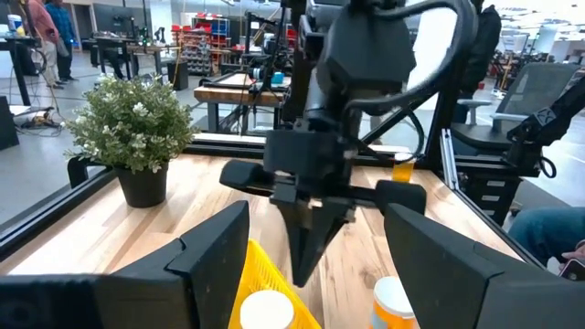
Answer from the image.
Q1. Is the white cap seen at <267, 311> less than 10 inches away from the gripper tips or not?
A: Yes
B: No
A1. A

Q2. by how far is the yellow basket seen at <262, 278> above or below the gripper axis in the wrist cam image
A: down 7 inches
B: up 7 inches
A2. A

Q3. What lateral offset do the fingertips have to make up to be aligned with the yellow basket seen at <262, 278>?
A: left 2 inches
B: right 2 inches
A3. A

